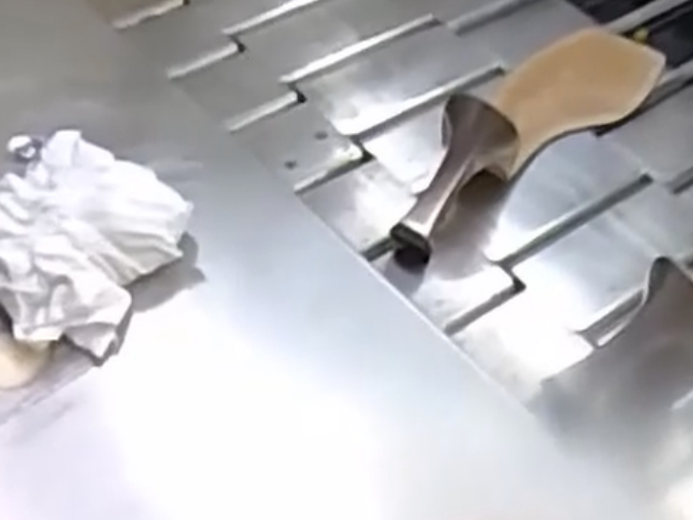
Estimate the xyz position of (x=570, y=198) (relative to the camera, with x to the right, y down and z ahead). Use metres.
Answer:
(0.134, -0.037, 0.656)

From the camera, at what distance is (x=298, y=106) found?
0.70m

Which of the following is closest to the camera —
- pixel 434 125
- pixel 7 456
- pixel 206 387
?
pixel 7 456

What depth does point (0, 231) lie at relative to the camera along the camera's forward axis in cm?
50.8

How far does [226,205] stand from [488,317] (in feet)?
0.49

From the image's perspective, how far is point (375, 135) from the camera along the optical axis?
67.9 centimetres

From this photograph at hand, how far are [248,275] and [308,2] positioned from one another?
0.30 m

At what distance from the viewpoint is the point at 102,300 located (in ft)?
1.67

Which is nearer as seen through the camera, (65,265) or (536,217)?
(65,265)

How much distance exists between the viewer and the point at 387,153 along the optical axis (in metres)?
0.67

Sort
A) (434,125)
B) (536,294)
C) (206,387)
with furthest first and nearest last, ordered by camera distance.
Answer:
1. (434,125)
2. (536,294)
3. (206,387)

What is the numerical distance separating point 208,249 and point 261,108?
163 millimetres

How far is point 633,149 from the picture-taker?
692mm

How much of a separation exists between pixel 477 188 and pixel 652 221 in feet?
0.35

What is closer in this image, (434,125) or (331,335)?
(331,335)

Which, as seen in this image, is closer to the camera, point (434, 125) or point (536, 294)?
point (536, 294)

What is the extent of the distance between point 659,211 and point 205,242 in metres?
0.28

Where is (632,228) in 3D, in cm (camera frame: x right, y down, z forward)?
(16.8, -1.8, 64.4)

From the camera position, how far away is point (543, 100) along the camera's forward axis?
707 mm

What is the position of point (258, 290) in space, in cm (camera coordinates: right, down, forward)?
(-4.3, 1.5, 55.2)

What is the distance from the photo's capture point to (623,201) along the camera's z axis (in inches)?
25.94

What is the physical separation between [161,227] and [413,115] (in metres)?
0.23

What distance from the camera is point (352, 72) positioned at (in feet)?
2.41
